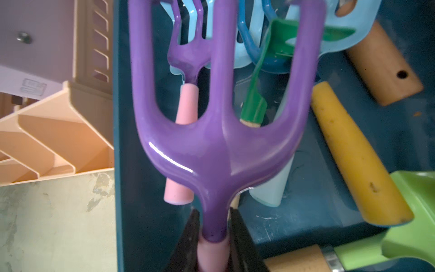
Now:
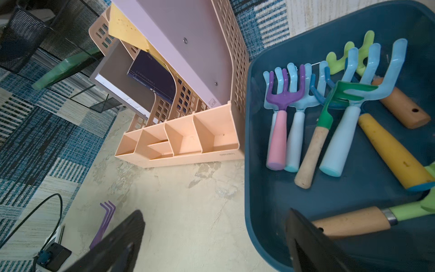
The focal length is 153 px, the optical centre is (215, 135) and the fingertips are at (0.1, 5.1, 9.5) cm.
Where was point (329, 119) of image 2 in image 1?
[260, 104]
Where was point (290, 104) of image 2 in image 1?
[206, 65]
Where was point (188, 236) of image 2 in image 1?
out of view
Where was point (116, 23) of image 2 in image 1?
out of view
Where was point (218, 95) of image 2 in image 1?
[44, 66]
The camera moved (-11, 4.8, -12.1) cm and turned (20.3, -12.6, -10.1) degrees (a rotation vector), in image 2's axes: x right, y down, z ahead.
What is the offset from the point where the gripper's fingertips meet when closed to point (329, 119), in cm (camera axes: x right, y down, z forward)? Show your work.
Match in image 1: (260, 104)
Lens distortion: small
Corrected for the turn = (260, 104) rotated by (-20.3, 12.6, 10.1) degrees = (300, 171)
Parallax in y = 171 - 119 = 52 px
Pixels from centre = 171 - 135 = 36 px
Depth = (focal length * move down - pixels from centre * move ahead) / parallax = (153 * 4.8 - 36 * (-12.1)) / 52 = (734.4 - (-435.6)) / 52 = 1170 / 52 = 22.5 cm
Right of the camera: about 16.9 cm
Down from the camera: about -2.2 cm
From the fingertips = (right, down, depth) - fingertips = (16.9, -2.2, 22.5) - (0.1, 5.1, 9.5) = (16.8, -7.3, 13.0) cm
Between the fingers? no
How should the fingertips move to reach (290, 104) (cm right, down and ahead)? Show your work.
Match in image 1: (206, 65)
Lens distortion: small
Corrected for the turn = (206, 65) rotated by (-20.3, 12.6, 10.1) degrees = (246, 125)
Parallax in x = 246 - 290 = -44 px
Pixels from centre = 246 - 215 = 31 px
Depth = (focal length * move right - pixels from centre * move ahead) / parallax = (153 * (-11) - 31 * (-12.1)) / (-44) = (-1683 - (-375.1)) / (-44) = -1307.9 / (-44) = 29.7 cm
Right of the camera: about 14.6 cm
Down from the camera: about -5.5 cm
From the fingertips = (right, down, depth) - fingertips = (14.6, -5.5, 29.7) - (0.1, 5.1, 9.5) = (14.5, -10.6, 20.2) cm
Between the fingers? no
